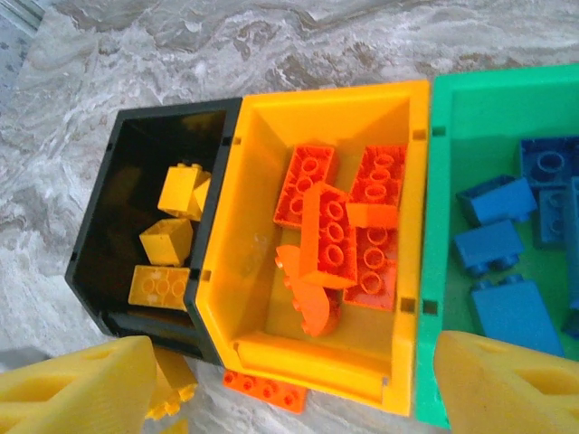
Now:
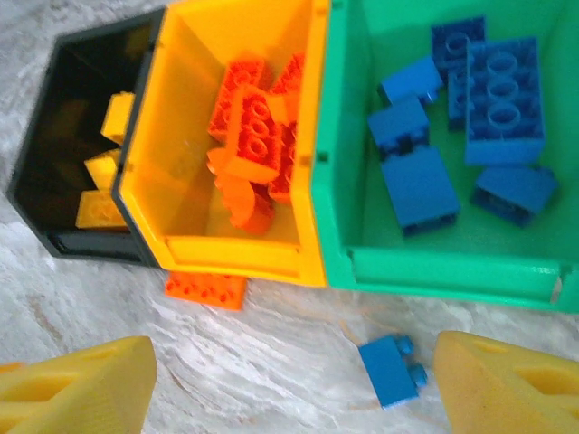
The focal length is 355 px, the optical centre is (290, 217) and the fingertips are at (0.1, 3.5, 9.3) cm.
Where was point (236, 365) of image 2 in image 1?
out of view
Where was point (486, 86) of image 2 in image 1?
out of view
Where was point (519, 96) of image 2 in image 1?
out of view
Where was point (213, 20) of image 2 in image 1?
[291, 116]
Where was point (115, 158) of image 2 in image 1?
[171, 236]
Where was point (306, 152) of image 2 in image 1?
[408, 294]
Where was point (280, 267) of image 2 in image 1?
[360, 389]
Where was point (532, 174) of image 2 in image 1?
out of view
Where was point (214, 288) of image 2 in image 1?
[277, 387]
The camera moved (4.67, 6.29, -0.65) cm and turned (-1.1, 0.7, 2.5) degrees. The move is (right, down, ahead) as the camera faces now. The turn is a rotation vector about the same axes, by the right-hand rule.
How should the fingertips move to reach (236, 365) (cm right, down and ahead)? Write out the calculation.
Match in image 1: out of view, so can't triangulate
Depth by eye ≈ 24.0 cm
Right of the camera = (x - centre x) * depth / focal length = (236 - 290) * 24.0 / 355 = -3.7 cm
Down from the camera = (y - centre y) * depth / focal length = (365 - 217) * 24.0 / 355 = 10.0 cm
Offset = (right, down, depth) - fingertips = (-3.7, 10.0, 24.0) - (0.1, 3.5, 9.3) = (-3.8, 6.5, 14.7) cm
Between the fingers? no
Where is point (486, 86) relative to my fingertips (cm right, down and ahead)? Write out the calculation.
Match in image 1: out of view, so can't triangulate
Depth by eye ≈ 17.8 cm
Right of the camera ≈ 9.9 cm
Down from the camera ≈ -6.7 cm
Offset = (right, down, depth) - fingertips = (9.9, -6.7, 17.8) - (0.1, 3.5, 9.3) = (9.8, -10.2, 8.5) cm
Between the fingers? no
